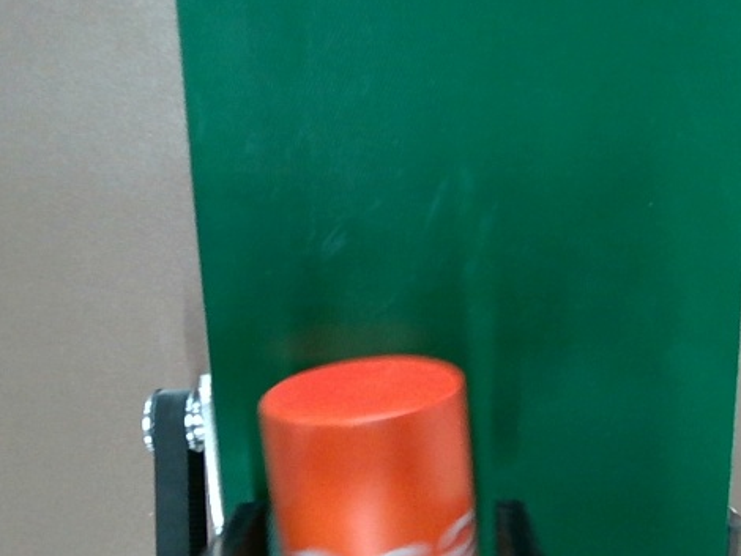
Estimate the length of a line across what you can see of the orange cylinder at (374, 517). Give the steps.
True size ≈ 4.3 cm
Endpoints: (278, 526), (473, 509)
Apparent size = sqrt((473 - 278)^2 + (526 - 509)^2) = 196 px
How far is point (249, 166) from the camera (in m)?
0.148
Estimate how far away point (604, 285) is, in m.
0.164
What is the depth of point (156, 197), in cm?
21.4
